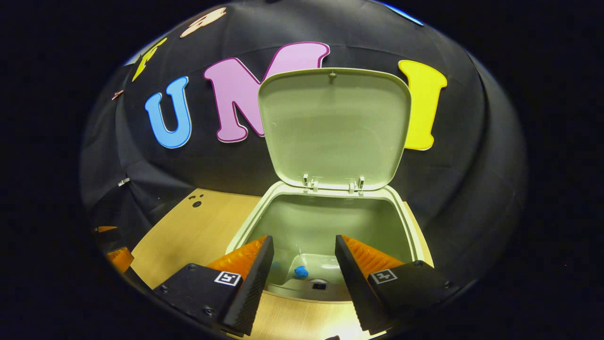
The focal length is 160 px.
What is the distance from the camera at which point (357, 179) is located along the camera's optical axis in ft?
0.762

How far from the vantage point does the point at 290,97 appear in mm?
163

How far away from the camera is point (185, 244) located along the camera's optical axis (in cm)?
37.6

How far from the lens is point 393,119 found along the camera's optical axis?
0.152m

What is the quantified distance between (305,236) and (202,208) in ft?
1.723

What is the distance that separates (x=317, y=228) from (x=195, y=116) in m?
0.520

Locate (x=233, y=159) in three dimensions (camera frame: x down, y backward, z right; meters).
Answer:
(-0.060, -0.474, -0.238)

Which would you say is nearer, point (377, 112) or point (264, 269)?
point (264, 269)

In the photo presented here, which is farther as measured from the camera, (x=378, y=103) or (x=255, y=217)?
(x=255, y=217)

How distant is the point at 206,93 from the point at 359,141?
43.3 cm

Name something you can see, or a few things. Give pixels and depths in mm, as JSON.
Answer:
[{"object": "raised lid", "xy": [335, 127], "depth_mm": 183}, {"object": "bin", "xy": [245, 226], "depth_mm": 165}]

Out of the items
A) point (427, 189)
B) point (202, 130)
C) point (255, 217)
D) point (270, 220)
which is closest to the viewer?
point (255, 217)

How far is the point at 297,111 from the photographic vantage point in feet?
0.578

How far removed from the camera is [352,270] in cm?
8.2

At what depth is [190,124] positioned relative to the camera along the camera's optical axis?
1.224ft

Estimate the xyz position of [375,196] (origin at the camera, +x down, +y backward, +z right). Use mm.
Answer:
(39, -224, 118)

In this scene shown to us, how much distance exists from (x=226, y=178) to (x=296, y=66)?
524 mm

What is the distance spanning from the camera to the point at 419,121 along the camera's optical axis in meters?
0.280
